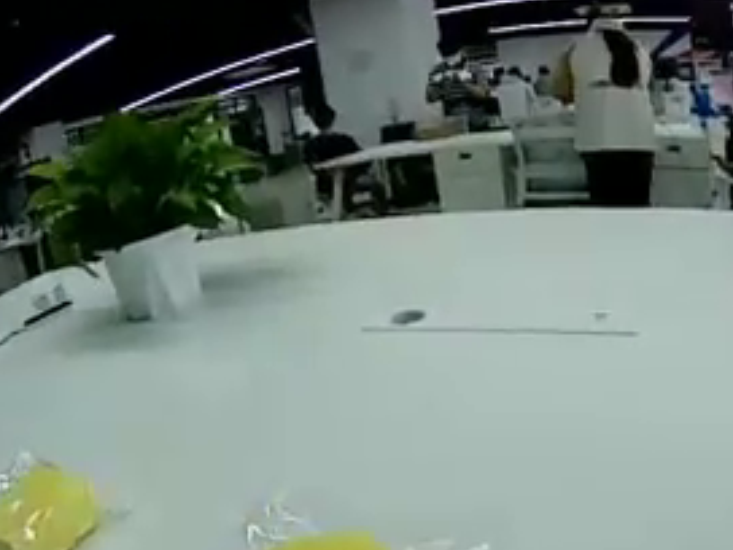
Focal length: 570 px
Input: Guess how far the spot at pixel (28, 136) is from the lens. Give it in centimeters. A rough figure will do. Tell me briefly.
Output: The spot at pixel (28, 136) sits 547 centimeters from the camera.
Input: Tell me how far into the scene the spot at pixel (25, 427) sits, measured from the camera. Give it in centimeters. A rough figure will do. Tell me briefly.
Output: From the lens, the spot at pixel (25, 427) is about 57 centimeters away.
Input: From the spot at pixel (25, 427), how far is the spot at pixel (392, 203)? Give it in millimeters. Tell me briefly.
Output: From the spot at pixel (25, 427) to the spot at pixel (392, 203) it is 3989 millimeters.
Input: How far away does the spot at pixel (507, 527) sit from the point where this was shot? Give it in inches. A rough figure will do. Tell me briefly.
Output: Seen from the camera, the spot at pixel (507, 527) lies at a depth of 12 inches.
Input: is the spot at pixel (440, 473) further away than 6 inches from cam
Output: Yes.
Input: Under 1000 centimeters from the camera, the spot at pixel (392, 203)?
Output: Yes.
